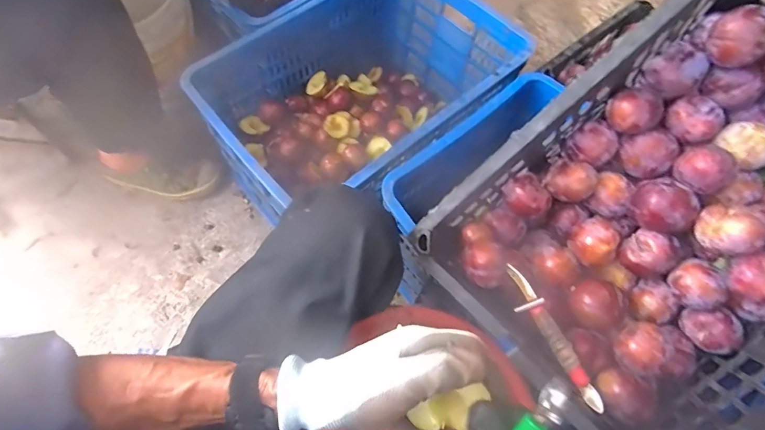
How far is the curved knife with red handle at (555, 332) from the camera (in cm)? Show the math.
Edges: (507, 274), (601, 396)
Physical size ≈ 18.2 cm
Size in pixels = sqrt((601 - 507)^2 + (396 - 274)^2) = 154 px
Focal length ≈ 400 px
Distance = focal length * physical size / size in pixels = 400 * 18.2 / 154 = 47.3 cm
